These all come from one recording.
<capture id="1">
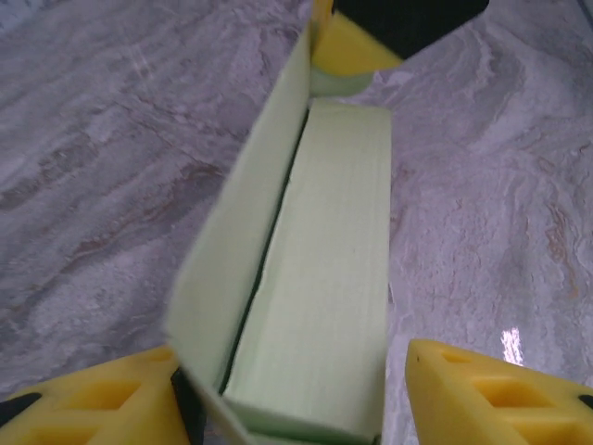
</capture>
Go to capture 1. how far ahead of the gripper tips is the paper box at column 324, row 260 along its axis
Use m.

0.022

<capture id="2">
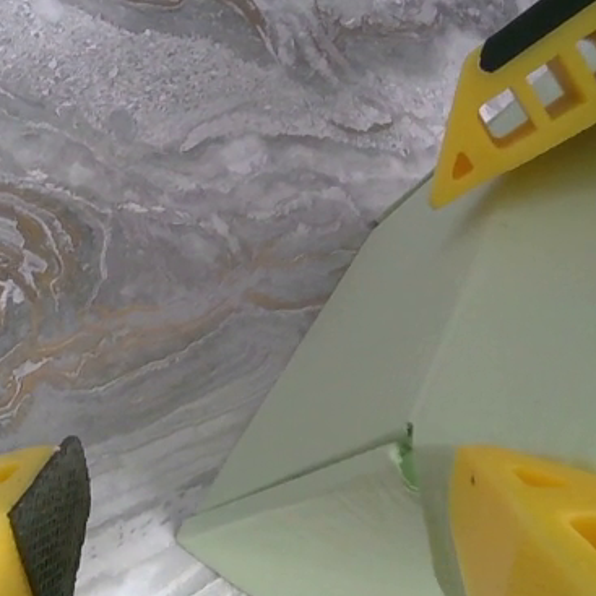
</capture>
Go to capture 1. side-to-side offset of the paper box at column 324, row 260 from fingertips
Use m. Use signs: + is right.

0.005

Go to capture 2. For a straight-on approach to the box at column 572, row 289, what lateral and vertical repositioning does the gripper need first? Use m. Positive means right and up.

[0.054, 0.016]

